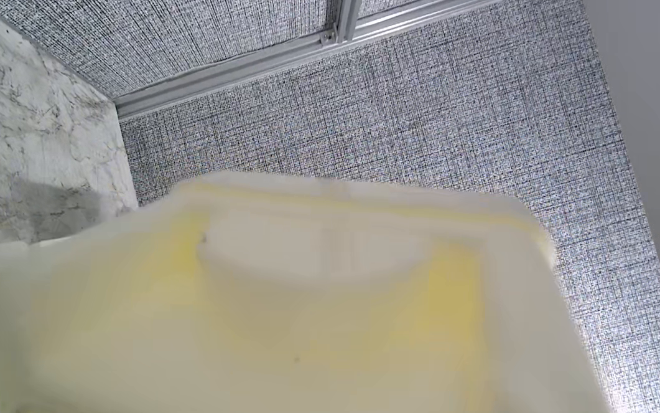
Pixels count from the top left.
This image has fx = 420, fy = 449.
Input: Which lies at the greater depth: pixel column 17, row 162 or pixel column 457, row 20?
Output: pixel column 457, row 20
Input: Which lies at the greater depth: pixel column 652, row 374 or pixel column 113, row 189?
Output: pixel column 652, row 374
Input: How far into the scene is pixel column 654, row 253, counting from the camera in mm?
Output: 877 mm
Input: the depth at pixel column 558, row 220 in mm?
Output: 865 mm
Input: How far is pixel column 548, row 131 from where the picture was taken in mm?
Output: 877 mm
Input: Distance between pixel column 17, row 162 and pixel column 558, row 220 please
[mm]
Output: 888 mm
